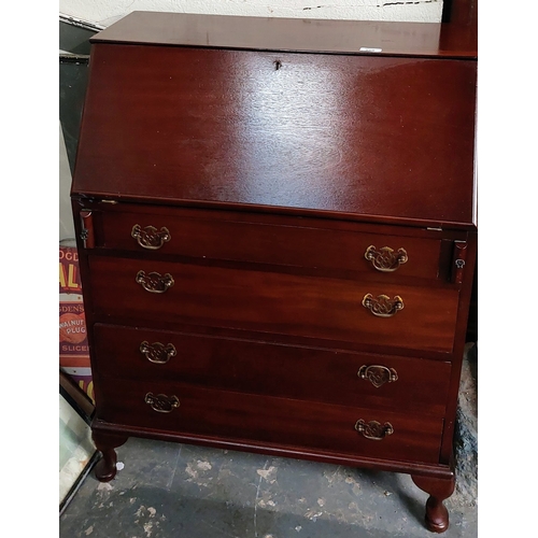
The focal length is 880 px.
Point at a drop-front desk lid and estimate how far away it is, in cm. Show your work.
Location: (282, 118)
Endpoints: (85, 105), (472, 128)
Span in pixels = √((472 − 85)² + (128 − 105)²) = 388 px
Actual span ≈ 72.9 cm
Depth = focal length × actual span ÷ span in pixels = 880 × 72.9 ÷ 388 = 165.3 cm
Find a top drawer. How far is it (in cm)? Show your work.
Location: (267, 240)
Endpoints: (83, 224), (444, 256)
Span in pixels = √((444 − 83)² + (256 − 224)²) = 362 px
Actual span ≈ 68.3 cm
Depth = focal length × actual span ÷ span in pixels = 880 × 68.3 ÷ 362 = 166.0 cm
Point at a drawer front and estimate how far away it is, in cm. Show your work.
Location: (273, 301)
Endpoints: (93, 285), (454, 321)
Span in pixels = √((454 − 93)² + (321 − 285)²) = 363 px
Actual span ≈ 70.9 cm
Depth = focal length × actual span ÷ span in pixels = 880 × 70.9 ÷ 363 = 171.9 cm
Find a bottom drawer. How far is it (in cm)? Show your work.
Location: (270, 421)
Endpoints: (96, 398), (438, 443)
Span in pixels = √((438 − 96)² + (443 − 398)²) = 345 px
Actual span ≈ 72.9 cm
Depth = focal length × actual span ÷ span in pixels = 880 × 72.9 ÷ 345 = 185.9 cm
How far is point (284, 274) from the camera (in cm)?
168.9
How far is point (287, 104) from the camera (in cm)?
166.4
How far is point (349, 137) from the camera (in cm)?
163.9
